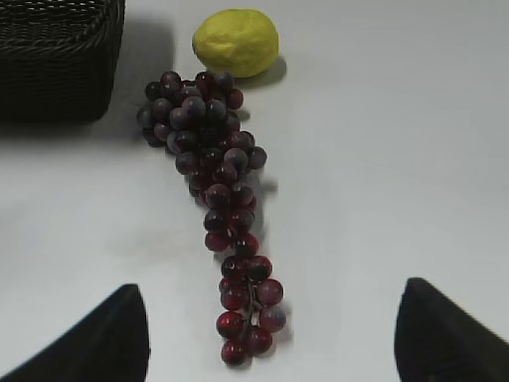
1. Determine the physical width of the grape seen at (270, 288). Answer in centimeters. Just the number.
1.9
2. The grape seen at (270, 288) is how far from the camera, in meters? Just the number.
0.361
